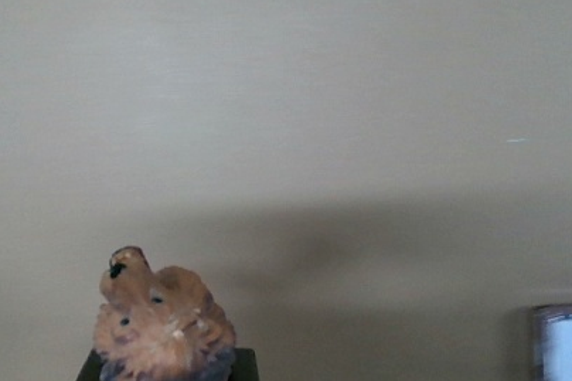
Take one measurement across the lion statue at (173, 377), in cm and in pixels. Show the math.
Physical span ≈ 3.2 cm
Edge pixels: (101, 375), (228, 380)
Span in pixels = sqrt((228 - 101)^2 + (380 - 375)^2) = 127 px
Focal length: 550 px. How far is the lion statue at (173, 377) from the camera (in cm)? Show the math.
Depth = focal length * physical span / span in pixels = 550 * 3.2 / 127 = 13.9 cm
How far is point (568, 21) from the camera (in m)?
0.250
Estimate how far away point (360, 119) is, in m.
0.262
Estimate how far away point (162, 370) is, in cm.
13.0
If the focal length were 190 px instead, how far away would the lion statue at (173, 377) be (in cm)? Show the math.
Depth = focal length * physical span / span in pixels = 190 * 3.2 / 127 = 4.8 cm
